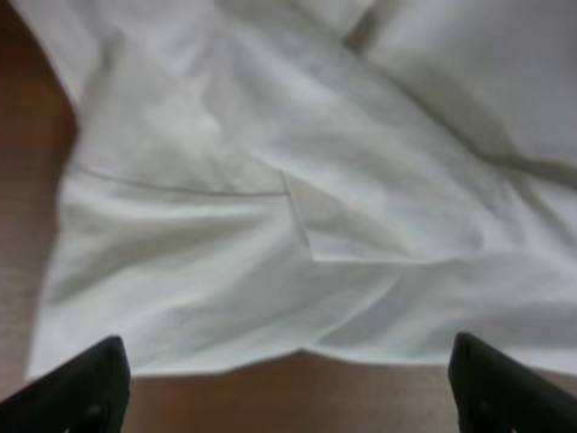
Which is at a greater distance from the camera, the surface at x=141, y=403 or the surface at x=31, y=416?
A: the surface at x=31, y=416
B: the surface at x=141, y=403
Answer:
B
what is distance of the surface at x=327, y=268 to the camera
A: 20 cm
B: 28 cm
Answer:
A
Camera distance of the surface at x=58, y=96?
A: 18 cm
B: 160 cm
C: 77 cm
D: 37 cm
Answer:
A
